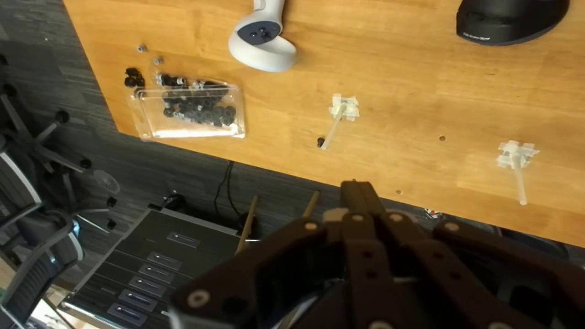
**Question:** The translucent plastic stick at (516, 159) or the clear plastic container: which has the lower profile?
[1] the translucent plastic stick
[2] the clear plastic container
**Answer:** 2

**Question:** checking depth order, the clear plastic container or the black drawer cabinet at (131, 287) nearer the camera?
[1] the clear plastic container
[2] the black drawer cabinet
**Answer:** 1

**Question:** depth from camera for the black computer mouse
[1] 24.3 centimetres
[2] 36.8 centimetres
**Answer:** 2

